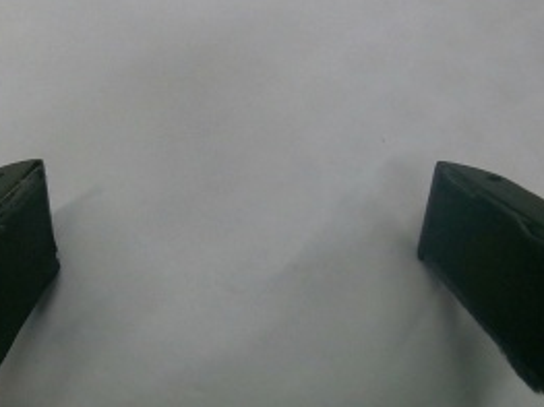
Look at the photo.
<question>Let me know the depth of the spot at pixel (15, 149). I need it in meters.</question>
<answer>0.105</answer>
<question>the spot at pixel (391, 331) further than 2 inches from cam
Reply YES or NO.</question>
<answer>YES</answer>
